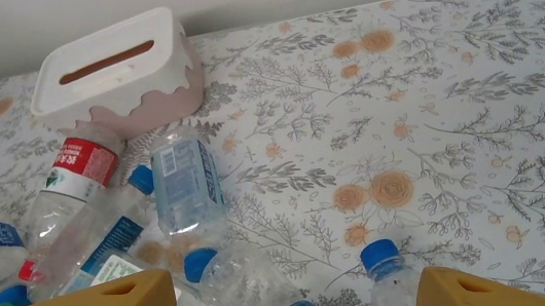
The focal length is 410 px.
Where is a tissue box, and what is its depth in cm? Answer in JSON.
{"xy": [130, 79], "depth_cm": 45.3}
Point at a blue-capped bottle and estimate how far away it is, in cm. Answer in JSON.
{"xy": [397, 280], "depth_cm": 28.8}
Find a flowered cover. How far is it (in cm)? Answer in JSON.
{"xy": [444, 123], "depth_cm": 40.3}
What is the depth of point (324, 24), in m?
0.540
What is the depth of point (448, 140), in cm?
39.2
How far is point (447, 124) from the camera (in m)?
0.401
